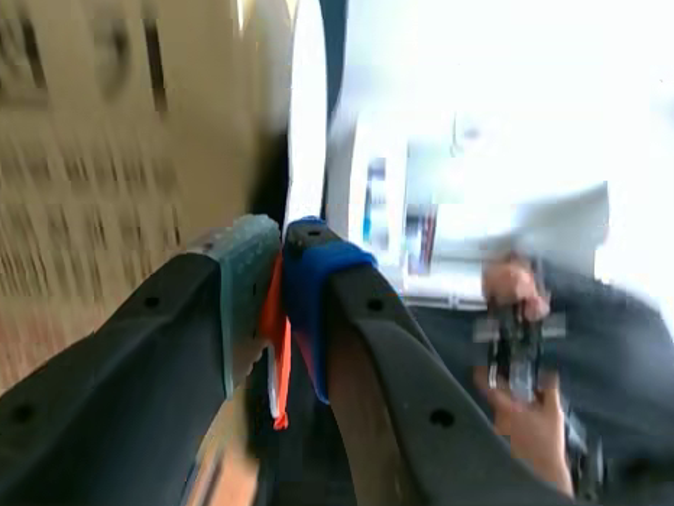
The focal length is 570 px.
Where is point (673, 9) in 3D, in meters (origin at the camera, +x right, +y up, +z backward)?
(1.061, 0.768, -1.732)

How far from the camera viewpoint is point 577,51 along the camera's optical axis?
2047mm

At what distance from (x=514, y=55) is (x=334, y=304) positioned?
7.494ft

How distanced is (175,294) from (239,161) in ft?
0.18

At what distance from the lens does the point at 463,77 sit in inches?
92.51

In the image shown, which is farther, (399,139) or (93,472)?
(399,139)

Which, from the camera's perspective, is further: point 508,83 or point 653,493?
point 508,83

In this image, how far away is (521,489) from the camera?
0.184 ft

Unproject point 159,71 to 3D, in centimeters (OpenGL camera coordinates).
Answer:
(-3.8, 3.9, -12.0)

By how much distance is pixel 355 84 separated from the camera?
2.52 meters

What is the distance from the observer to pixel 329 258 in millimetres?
95

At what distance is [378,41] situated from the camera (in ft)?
7.01

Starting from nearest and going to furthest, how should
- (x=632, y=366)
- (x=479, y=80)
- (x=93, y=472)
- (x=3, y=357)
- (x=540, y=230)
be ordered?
(x=93, y=472) < (x=3, y=357) < (x=632, y=366) < (x=479, y=80) < (x=540, y=230)

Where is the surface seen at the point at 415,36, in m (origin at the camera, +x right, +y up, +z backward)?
(0.294, 0.807, -2.072)

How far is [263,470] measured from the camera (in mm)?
698

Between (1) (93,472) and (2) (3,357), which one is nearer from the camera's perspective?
(1) (93,472)

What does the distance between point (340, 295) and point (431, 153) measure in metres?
2.58

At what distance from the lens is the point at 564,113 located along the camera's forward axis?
8.212 feet

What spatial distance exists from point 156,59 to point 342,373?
0.255 feet

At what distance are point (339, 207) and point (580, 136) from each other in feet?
3.80

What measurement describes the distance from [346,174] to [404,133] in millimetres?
511

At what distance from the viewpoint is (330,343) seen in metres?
0.09

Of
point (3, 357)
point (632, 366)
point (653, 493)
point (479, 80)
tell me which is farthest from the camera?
point (479, 80)
